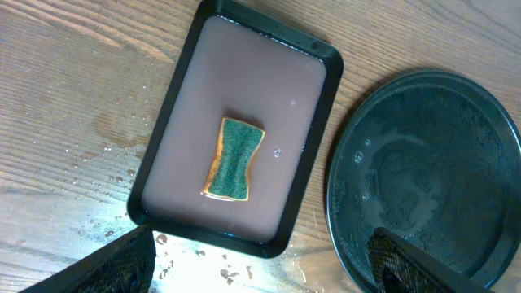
Operator: The sponge sideways from the fingers: how far? No need to be exact. Spell it out.
Robot: three centimetres left
Operator: Looking at this photo, what's the depth of the sponge? No need to be exact. Spell it out.
Robot: thirty-two centimetres
